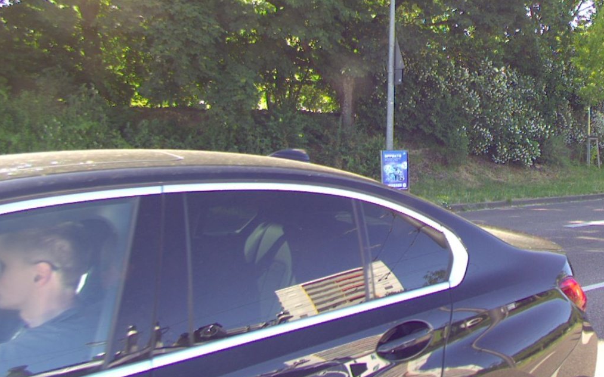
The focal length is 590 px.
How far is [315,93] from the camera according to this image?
21652mm

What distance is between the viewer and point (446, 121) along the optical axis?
1892 centimetres

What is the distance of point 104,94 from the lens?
1732 cm

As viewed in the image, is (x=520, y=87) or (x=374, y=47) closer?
(x=374, y=47)

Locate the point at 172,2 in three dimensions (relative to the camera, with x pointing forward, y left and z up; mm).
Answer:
(12024, 2507, 3544)

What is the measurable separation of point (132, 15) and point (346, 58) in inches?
216

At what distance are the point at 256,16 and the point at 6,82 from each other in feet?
23.2

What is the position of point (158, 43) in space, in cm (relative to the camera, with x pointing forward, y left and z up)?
(1217, 277, 277)

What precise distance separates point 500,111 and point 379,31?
631 centimetres

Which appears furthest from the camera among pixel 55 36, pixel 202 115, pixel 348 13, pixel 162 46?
pixel 202 115

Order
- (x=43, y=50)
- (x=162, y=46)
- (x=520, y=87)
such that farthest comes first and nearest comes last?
(x=520, y=87)
(x=43, y=50)
(x=162, y=46)

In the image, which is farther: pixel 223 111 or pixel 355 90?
pixel 355 90

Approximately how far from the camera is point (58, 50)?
52.7 ft

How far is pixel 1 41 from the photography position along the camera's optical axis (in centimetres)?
1619

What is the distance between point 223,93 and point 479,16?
6.59 meters

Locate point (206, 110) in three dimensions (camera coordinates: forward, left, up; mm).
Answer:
(15437, 2335, 1916)

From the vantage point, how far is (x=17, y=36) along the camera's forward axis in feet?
53.6

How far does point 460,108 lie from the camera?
19254mm

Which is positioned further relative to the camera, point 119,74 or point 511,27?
point 119,74

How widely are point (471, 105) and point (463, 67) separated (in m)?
1.69

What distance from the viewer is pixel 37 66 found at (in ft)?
53.8

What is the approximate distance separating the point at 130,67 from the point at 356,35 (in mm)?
6501

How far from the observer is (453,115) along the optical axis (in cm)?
1922
